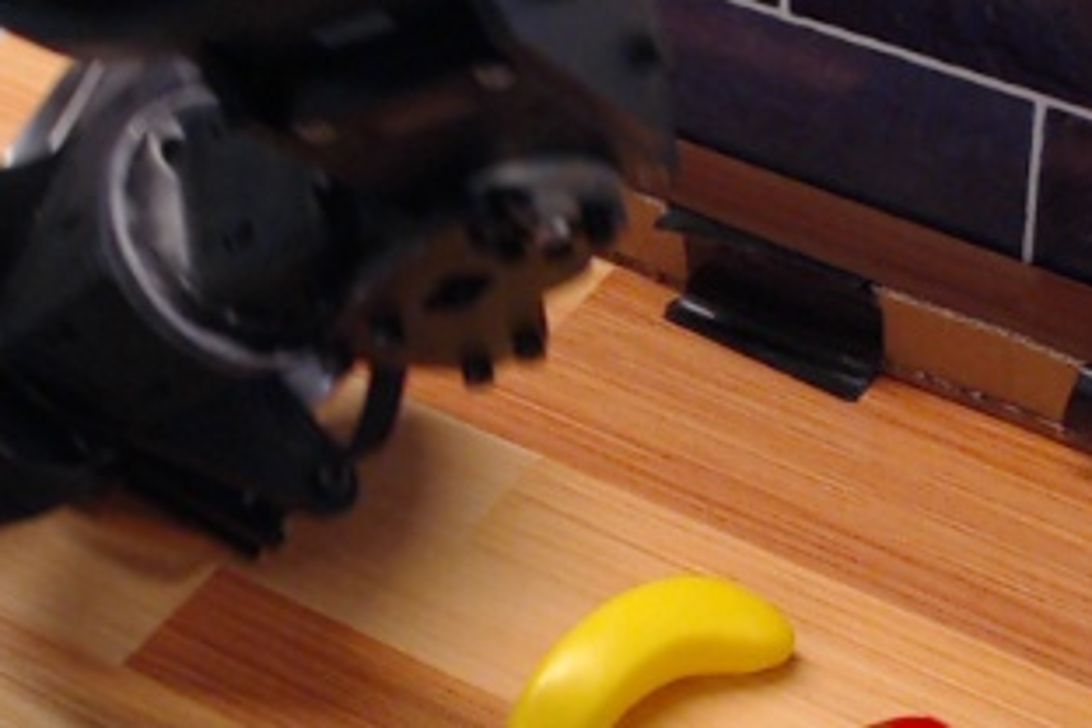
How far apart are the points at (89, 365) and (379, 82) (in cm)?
11.1
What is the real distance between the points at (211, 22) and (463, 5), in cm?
4.0
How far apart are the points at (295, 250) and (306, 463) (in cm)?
8.4
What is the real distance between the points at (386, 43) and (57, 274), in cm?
10.2
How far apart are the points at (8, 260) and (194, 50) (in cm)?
15.2
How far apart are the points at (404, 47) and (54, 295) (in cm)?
10.3
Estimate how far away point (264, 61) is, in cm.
22.3
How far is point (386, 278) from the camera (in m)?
0.264
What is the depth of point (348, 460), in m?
0.359
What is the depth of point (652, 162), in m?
0.256
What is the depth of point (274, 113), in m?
0.229
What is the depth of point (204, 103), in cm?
30.2
